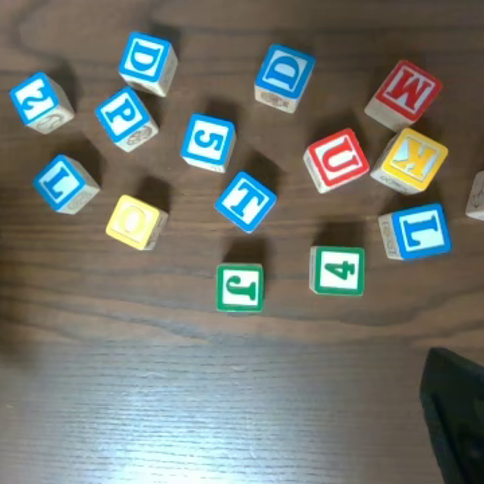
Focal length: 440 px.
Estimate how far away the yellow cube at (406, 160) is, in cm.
26.9
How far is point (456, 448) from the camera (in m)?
0.083
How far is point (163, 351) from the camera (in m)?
0.324
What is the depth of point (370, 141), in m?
0.303
